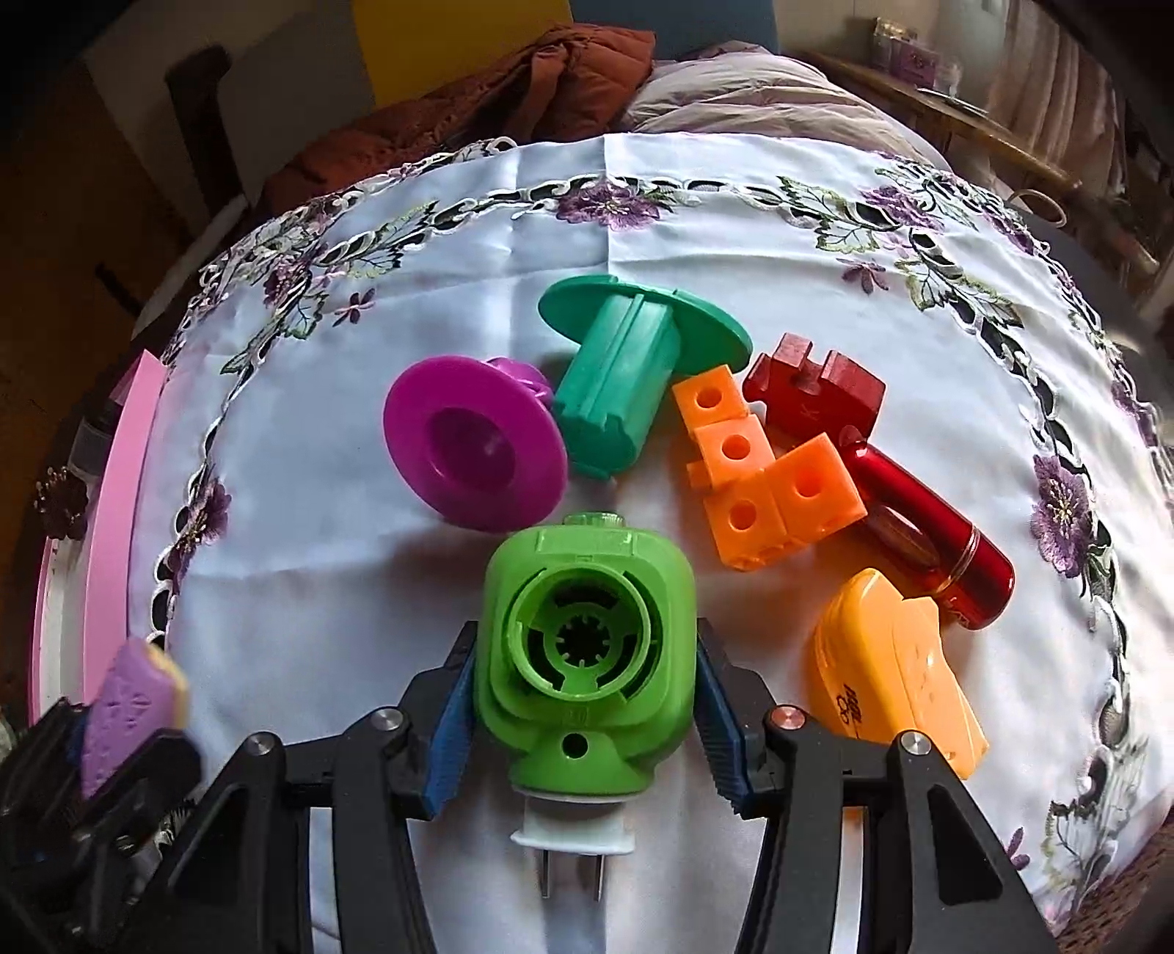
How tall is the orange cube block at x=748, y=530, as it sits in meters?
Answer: 0.023 m
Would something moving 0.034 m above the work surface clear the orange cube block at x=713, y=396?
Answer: yes
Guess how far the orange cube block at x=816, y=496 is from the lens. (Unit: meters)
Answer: 0.098 m
